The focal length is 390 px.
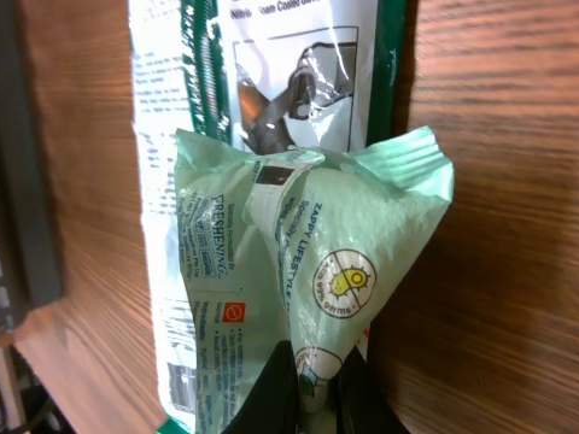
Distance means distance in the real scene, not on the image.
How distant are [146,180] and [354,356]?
141 mm

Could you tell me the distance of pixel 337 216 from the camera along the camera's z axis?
0.08m

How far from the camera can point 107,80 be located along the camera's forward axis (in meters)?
0.24

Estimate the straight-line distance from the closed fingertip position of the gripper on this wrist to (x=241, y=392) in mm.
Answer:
25

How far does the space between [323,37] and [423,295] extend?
0.260ft

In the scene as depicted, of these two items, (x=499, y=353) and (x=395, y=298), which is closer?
(x=499, y=353)

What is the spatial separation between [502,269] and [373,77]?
0.06m

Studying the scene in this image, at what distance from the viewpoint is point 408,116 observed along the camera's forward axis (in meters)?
0.11

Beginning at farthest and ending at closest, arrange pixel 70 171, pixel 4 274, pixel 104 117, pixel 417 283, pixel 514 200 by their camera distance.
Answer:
pixel 4 274 → pixel 70 171 → pixel 104 117 → pixel 417 283 → pixel 514 200

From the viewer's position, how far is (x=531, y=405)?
9.8cm

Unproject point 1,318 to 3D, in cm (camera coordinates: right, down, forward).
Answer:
(-25.9, 9.2, 37.0)

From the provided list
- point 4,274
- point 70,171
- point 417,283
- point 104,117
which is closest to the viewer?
point 417,283

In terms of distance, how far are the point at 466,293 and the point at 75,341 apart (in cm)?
43.0

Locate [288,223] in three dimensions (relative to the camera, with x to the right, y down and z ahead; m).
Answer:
(0.000, 0.001, 0.080)

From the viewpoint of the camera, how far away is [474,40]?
9.0 cm

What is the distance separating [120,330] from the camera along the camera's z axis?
12.37 inches

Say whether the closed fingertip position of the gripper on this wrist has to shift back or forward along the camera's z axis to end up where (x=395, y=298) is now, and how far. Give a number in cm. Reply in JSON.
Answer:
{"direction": "forward", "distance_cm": 2.8}

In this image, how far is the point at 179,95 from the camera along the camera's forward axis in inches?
6.19

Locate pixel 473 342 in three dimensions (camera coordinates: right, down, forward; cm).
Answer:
(5.2, 3.6, 10.6)

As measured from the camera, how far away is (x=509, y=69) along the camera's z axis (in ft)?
0.28

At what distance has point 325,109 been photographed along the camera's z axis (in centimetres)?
11.0

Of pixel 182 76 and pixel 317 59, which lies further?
pixel 182 76

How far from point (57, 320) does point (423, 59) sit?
48.9cm

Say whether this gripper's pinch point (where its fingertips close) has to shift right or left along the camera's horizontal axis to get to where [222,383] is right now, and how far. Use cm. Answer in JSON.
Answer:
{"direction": "left", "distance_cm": 2.4}

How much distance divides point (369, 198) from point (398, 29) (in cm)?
5.3

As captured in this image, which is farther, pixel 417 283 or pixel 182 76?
pixel 182 76

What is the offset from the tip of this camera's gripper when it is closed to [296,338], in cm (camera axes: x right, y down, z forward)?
(-0.6, -1.1, -1.8)
